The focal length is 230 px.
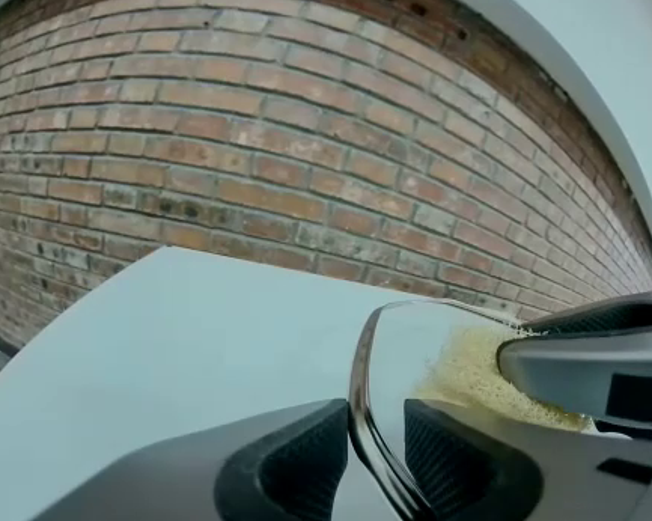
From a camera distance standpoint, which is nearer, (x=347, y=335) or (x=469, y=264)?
(x=347, y=335)

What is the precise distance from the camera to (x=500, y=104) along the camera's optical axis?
0.41 meters

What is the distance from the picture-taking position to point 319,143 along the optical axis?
0.45 meters

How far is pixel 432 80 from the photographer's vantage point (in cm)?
40.5

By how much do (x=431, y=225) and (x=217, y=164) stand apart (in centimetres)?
48.6

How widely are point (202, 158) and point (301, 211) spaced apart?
0.765 feet

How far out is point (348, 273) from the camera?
1.751 ft

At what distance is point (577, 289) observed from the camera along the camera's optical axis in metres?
0.61

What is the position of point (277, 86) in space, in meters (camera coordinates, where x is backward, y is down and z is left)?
(-0.407, -0.343, 0.106)

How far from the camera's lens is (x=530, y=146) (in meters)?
0.44

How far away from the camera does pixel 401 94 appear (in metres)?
0.42

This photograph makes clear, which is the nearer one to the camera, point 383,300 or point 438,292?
point 383,300

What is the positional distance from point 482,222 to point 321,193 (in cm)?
41.7

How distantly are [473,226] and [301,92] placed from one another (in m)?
0.50

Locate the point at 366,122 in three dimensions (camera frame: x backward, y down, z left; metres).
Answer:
(-0.435, -0.286, -0.073)

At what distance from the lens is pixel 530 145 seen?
0.44 meters

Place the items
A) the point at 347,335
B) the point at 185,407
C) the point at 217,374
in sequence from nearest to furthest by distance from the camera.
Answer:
the point at 185,407 → the point at 217,374 → the point at 347,335

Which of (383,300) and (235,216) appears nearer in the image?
(383,300)

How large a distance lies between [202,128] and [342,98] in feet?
0.93

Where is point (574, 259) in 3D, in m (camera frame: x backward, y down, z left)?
(-0.560, -0.037, -0.937)

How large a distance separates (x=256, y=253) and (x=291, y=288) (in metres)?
0.20

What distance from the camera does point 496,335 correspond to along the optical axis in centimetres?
9.2

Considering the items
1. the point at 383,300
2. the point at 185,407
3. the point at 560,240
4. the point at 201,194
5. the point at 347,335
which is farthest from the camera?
the point at 560,240
